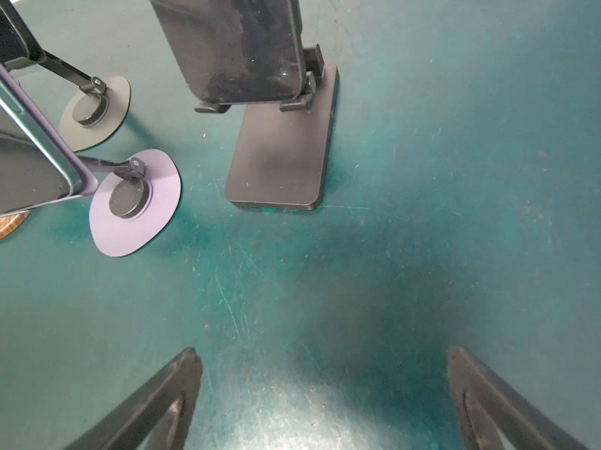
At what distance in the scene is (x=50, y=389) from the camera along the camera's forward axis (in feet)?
0.623

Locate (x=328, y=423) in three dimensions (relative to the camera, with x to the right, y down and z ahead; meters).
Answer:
(0.015, 0.096, 0.132)

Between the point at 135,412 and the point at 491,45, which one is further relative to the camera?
the point at 491,45

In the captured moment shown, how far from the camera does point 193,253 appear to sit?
0.619 ft

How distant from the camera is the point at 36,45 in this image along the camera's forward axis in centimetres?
20.6

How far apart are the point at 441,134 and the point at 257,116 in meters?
0.135

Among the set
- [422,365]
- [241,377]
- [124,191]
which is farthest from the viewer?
[124,191]

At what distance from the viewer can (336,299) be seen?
0.149 m

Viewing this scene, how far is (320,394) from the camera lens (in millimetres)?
137

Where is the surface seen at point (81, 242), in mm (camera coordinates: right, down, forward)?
(-177, 13, 224)

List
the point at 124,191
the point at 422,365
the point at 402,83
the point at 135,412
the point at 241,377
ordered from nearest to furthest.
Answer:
the point at 135,412 < the point at 422,365 < the point at 241,377 < the point at 402,83 < the point at 124,191

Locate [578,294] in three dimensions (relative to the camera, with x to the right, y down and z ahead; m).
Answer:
(0.137, 0.032, 0.114)

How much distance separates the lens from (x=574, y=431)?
0.102 m

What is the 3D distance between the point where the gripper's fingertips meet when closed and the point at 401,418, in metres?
0.066

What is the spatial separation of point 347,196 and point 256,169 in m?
0.069

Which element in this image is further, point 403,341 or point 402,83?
point 402,83

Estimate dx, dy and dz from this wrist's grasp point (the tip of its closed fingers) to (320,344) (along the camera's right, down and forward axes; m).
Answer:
(0.005, 0.015, 0.050)

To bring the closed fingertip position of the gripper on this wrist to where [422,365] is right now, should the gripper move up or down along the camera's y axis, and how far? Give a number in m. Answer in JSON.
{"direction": "down", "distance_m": 0.020}

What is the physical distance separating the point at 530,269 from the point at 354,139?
0.126m

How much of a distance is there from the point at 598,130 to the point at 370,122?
132 millimetres

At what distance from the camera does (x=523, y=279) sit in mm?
123

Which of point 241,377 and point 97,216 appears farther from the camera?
point 97,216

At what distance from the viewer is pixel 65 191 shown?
0.155 meters

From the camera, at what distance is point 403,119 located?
0.170 m

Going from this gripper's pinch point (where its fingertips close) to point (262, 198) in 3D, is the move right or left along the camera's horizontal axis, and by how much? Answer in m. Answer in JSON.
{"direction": "left", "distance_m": 0.033}

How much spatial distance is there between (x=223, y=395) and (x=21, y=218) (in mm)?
248

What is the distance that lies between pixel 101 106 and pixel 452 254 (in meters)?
0.332
